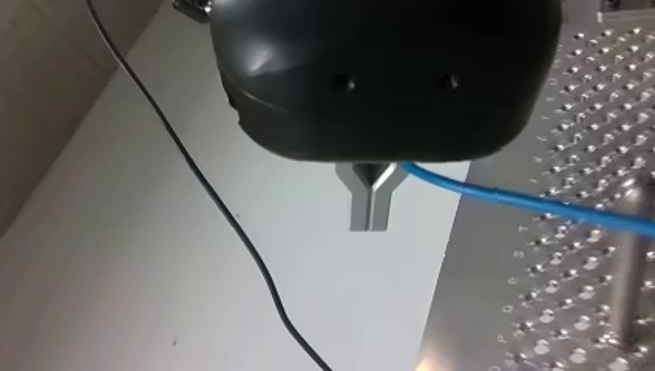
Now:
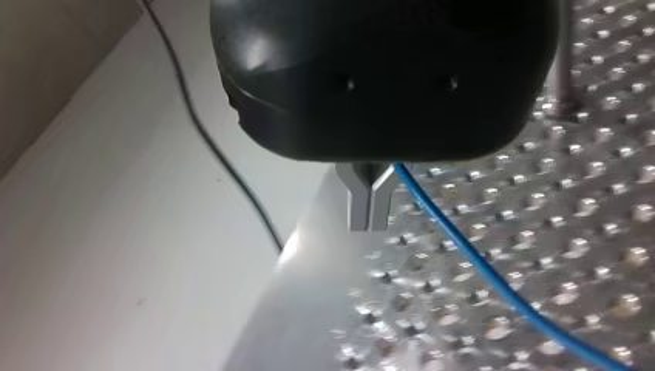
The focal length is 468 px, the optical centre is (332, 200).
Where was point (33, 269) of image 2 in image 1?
[62, 309]
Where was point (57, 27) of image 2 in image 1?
[61, 55]
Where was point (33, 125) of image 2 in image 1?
[44, 157]
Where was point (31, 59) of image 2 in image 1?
[38, 91]
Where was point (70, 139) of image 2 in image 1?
[84, 171]
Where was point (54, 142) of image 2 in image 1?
[68, 174]
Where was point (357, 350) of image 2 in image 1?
out of view
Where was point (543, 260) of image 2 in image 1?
out of view
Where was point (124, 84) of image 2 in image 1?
[132, 111]
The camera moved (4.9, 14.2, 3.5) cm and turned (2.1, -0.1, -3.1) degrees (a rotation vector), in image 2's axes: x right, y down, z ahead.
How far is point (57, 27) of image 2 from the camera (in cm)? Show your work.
Same point in image 1: (61, 55)
Lens distortion: small
Without the rotation = (61, 55) rotated by (-2.1, 0.1, 3.1) degrees = (73, 60)
Parallax in y = 60 - 27 = 33 px
Pixels from centre = 60 - 200 = -140 px
Depth = (focal length * move down - pixels from centre * move ahead) / parallax = (468 * 14.2 - (-140) * 3.5) / 33 = (6645.6 - (-490)) / 33 = 7135.6 / 33 = 216.2 cm
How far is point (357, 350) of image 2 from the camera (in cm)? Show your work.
Same point in image 1: out of view, so can't triangulate
Estimated depth ≈ 20.0 cm
